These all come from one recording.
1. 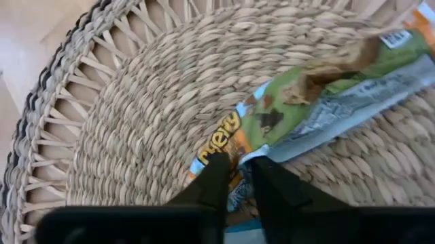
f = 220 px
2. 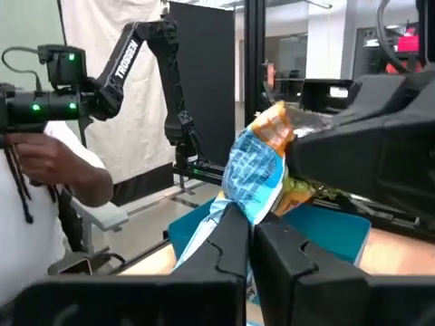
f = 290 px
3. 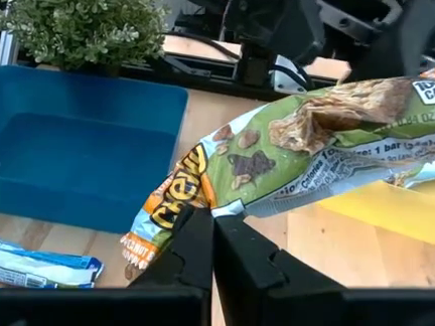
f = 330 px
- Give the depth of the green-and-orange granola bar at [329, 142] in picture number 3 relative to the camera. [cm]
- 10.5 cm
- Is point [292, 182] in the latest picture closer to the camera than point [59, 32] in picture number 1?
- yes
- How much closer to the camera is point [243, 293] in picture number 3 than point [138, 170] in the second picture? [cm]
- 250.9 cm
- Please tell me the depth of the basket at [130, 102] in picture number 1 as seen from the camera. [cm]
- 14.4 cm
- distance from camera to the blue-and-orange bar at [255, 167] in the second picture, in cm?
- 10.5 cm
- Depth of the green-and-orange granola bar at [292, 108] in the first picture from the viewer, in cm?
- 9.2 cm
